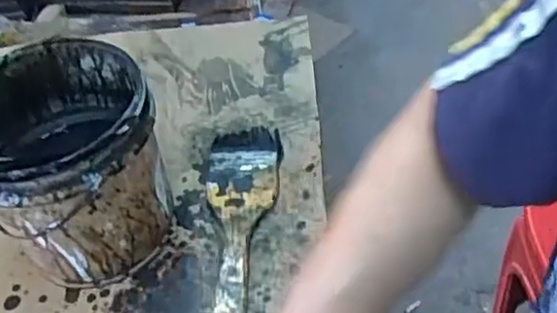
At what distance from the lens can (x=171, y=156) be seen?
0.757 m

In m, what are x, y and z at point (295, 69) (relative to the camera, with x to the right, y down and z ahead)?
(0.022, -0.102, 0.800)

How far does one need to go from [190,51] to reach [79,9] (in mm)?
279

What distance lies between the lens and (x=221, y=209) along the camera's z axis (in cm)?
69.0

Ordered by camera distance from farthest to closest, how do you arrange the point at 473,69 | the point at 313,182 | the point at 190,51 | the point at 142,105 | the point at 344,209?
1. the point at 190,51
2. the point at 313,182
3. the point at 142,105
4. the point at 344,209
5. the point at 473,69

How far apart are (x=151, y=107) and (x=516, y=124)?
1.354ft

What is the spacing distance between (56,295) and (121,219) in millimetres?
111

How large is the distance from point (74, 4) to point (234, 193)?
1.553ft

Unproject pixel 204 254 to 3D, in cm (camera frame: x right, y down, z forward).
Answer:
(-7.2, 9.7, 66.0)

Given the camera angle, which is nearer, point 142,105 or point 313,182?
point 142,105

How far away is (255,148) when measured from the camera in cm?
74.3

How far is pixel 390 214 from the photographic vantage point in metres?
0.325

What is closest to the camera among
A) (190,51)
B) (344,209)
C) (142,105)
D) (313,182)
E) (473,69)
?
(473,69)

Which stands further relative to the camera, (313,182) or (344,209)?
(313,182)

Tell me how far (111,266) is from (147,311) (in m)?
0.061

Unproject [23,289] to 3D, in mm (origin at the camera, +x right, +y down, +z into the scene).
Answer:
(-247, 130, 660)

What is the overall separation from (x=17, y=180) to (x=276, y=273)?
241mm

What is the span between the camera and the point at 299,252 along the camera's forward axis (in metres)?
0.641

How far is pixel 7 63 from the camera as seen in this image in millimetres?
648

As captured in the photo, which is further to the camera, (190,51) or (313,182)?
(190,51)

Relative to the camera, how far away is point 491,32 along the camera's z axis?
0.970ft

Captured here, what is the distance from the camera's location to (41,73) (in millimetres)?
676

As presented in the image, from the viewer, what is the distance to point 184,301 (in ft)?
2.046
